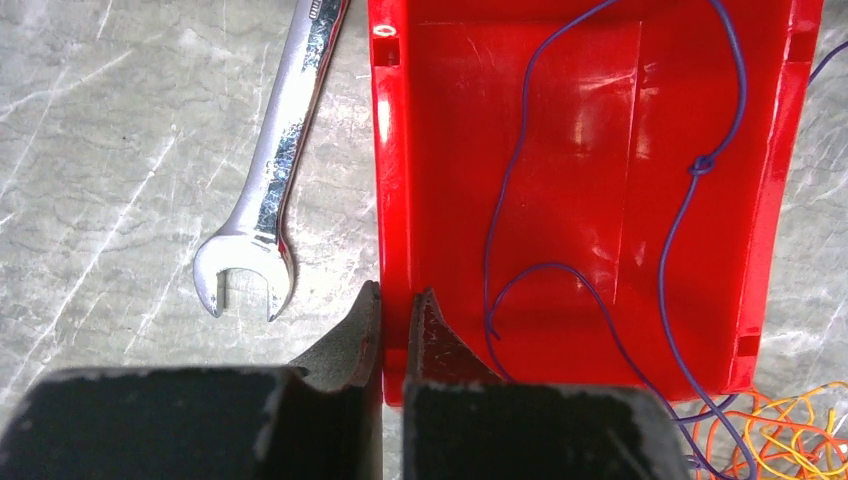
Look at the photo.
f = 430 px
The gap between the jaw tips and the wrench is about 0.097 m.
